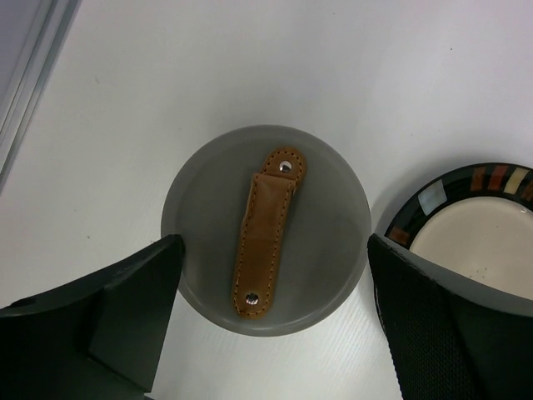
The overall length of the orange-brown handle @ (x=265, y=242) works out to 3.4 inches.
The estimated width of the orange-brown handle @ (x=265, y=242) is 0.8 inches.
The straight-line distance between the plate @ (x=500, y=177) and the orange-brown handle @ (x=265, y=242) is 10.4 inches.
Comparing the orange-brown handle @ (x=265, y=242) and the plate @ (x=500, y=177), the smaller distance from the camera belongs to the orange-brown handle.
